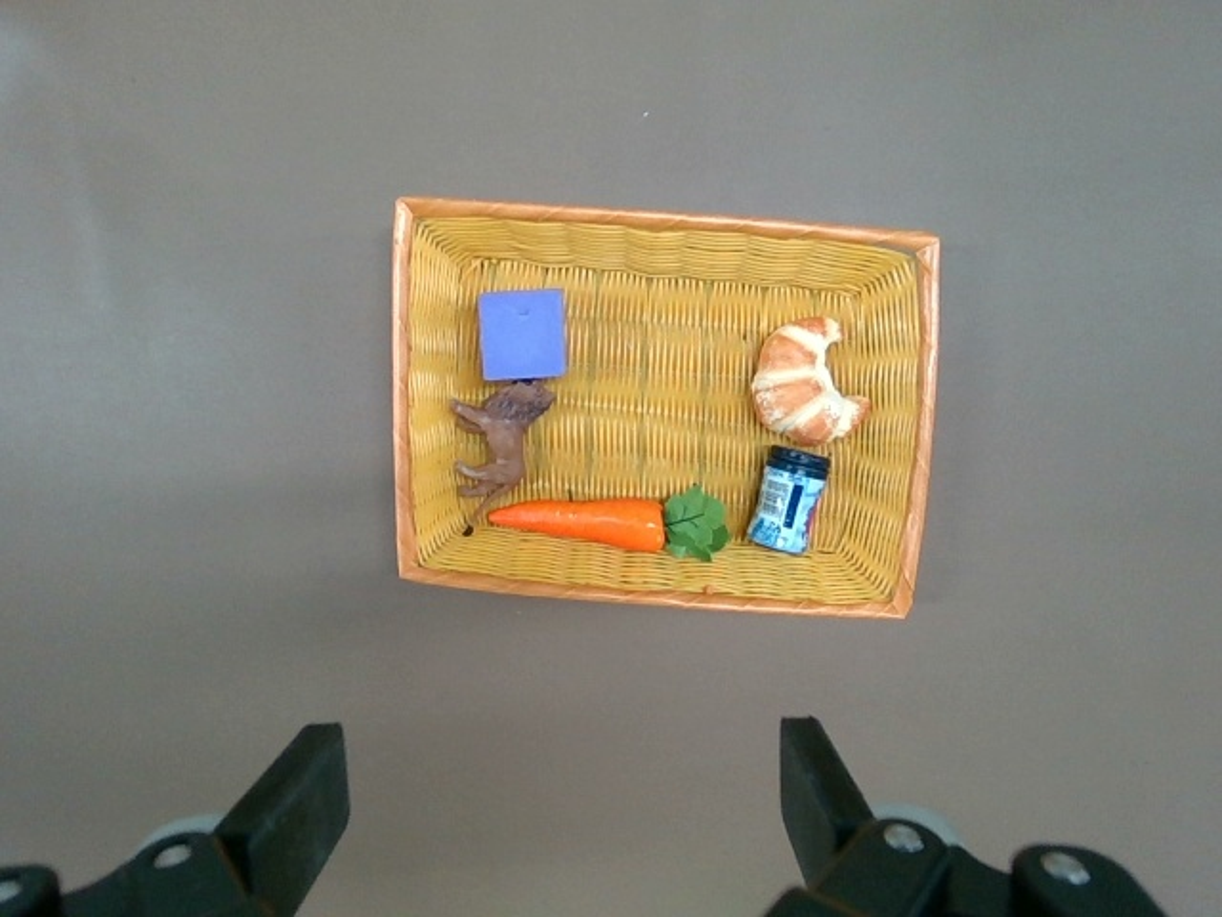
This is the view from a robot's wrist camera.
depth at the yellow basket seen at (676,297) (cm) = 58.1
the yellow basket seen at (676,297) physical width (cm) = 27.7
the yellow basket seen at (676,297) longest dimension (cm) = 39.2
